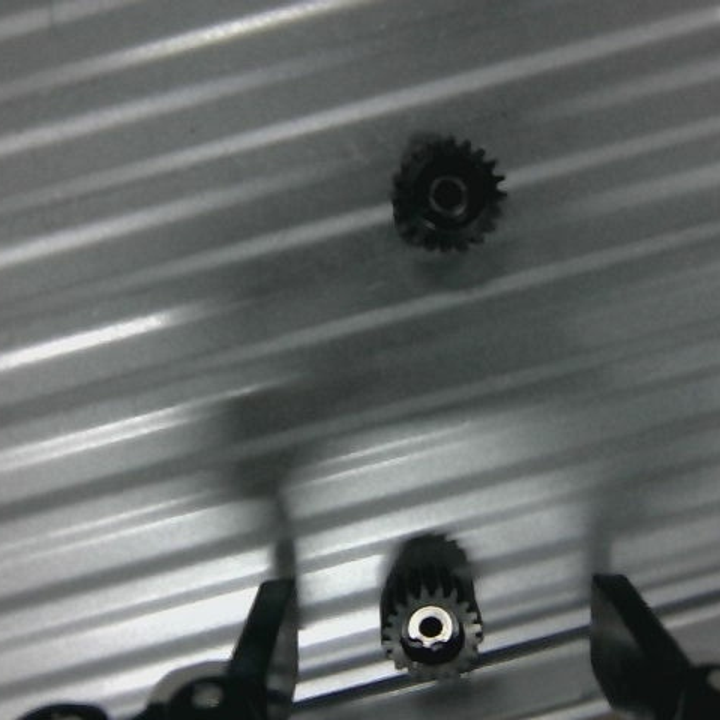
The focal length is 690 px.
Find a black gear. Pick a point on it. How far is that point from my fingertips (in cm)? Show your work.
Where the fingertips would meet: pixel (443, 616), depth ≈ 16.0 cm
Black gear: pixel (449, 194), depth ≈ 12.9 cm
Forward = object depth − fingertip depth = 12.9 − 16.0 = -3.1 cm
Right of the fingertips ≈ -0.1 cm
Down from the fingertips ≈ -9.0 cm
Distance = √(forward² + right² + down²) = √((-3.1)² + (-0.1)² + (-9.0)²) = 9.5 cm
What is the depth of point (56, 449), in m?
0.14
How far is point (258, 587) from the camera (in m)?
0.15
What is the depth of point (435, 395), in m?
0.14
